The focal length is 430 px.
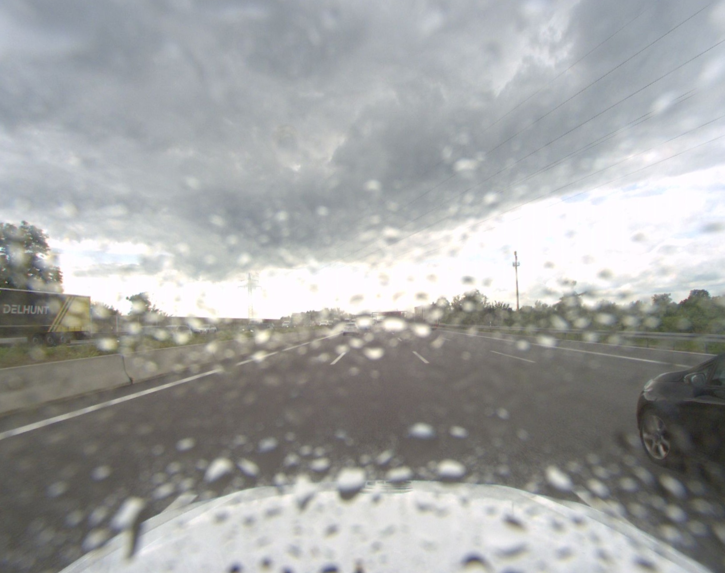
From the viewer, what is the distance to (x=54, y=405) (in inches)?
333

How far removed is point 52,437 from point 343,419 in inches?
162

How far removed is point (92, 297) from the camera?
36.6 metres

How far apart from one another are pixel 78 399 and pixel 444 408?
25.1 feet

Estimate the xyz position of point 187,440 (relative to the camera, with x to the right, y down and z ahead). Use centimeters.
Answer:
(-235, 207, 575)

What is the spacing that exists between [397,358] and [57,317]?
28.3m

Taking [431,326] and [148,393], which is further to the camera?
[431,326]

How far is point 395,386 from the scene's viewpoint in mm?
10093

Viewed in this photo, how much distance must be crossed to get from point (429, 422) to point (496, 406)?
1.70 meters

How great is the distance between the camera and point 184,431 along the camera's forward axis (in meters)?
6.15

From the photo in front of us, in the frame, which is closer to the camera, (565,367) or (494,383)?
(494,383)

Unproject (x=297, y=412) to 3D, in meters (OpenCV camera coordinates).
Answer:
(-1.08, 2.12, 7.20)

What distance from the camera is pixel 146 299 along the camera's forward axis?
7163 centimetres

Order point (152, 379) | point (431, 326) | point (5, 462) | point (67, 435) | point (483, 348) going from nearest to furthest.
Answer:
1. point (5, 462)
2. point (67, 435)
3. point (152, 379)
4. point (483, 348)
5. point (431, 326)

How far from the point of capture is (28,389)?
8.18 meters

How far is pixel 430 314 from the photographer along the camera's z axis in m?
64.5

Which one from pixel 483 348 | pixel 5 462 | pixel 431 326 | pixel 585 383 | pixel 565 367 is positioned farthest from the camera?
pixel 431 326

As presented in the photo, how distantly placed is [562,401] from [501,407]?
4.47ft

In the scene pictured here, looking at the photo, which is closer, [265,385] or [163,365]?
[265,385]

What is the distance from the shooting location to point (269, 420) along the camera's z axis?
6.70 meters

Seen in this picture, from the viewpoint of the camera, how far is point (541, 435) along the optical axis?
5.45 metres

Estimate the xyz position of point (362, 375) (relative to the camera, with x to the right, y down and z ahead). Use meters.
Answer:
(0.02, 2.48, 11.85)

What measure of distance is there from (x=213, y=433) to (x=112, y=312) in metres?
61.4
